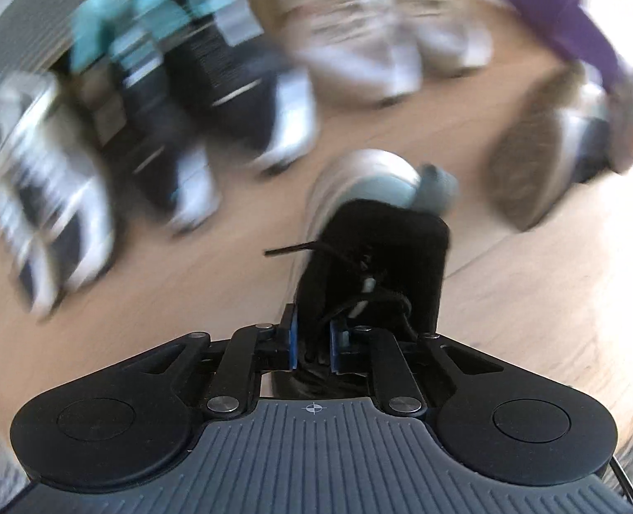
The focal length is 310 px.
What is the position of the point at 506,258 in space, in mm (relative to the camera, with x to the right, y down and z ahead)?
(199, 3, 281)

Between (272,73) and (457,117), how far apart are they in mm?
186

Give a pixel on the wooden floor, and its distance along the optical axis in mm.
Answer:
(187, 282), 282 mm

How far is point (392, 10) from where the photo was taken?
0.678 ft

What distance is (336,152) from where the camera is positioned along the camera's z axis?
26.8 cm

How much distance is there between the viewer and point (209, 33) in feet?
0.61

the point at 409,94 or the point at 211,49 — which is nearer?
the point at 211,49

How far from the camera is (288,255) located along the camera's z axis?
279 mm

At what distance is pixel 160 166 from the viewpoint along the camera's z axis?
222 mm

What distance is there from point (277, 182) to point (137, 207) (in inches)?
5.66

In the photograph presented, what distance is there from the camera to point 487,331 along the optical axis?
290 millimetres

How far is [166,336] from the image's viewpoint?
0.29 metres

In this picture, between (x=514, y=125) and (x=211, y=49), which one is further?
(x=514, y=125)

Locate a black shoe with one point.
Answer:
(377, 249)

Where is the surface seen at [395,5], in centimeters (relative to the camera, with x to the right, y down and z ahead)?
(7.2, -22.7, 20.4)

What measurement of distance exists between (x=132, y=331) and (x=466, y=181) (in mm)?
382

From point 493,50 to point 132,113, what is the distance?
38.6 cm

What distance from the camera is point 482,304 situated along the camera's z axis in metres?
0.29

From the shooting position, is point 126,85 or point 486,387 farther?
point 126,85
